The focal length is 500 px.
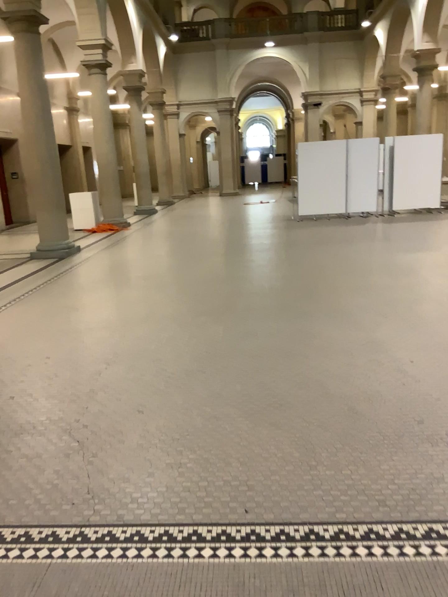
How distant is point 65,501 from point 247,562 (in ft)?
3.16

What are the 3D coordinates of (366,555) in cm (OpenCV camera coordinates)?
(57, 104, 198)

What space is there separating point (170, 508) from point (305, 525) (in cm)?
62

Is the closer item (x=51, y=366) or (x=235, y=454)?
(x=235, y=454)

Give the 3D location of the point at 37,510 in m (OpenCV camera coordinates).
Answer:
(-0.87, 1.03, 2.34)

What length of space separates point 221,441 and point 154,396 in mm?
783

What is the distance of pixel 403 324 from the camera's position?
4547 mm

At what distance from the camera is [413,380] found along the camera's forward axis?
136 inches

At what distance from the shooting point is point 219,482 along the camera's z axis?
2461mm

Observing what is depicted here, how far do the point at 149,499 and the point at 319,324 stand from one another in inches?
108

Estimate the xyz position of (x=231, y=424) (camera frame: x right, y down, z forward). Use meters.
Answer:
(0.05, 0.80, 3.01)

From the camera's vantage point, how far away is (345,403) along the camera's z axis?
319 cm

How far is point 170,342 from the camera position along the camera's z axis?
14.7ft

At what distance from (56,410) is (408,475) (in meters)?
2.21

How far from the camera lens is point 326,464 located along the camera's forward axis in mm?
2559

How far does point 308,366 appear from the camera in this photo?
3799 mm

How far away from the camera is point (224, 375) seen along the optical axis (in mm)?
3729

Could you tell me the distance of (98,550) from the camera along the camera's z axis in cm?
207

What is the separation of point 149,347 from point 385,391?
2.05m
